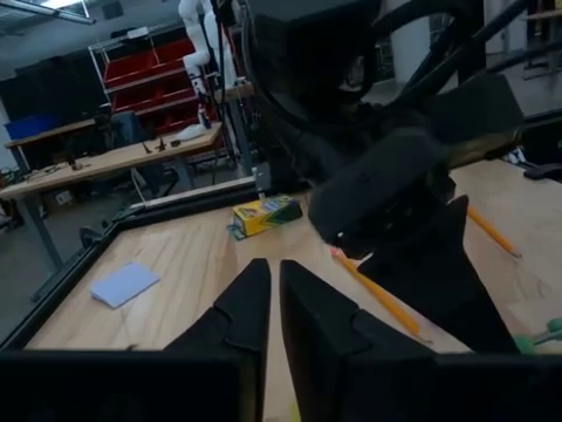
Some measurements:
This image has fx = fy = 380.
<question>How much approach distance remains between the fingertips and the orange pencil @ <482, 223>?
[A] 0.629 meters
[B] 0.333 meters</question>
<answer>[B]</answer>
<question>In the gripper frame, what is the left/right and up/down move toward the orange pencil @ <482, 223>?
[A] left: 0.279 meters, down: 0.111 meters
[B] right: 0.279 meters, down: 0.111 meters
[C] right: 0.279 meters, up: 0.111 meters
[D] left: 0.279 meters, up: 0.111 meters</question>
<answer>[B]</answer>
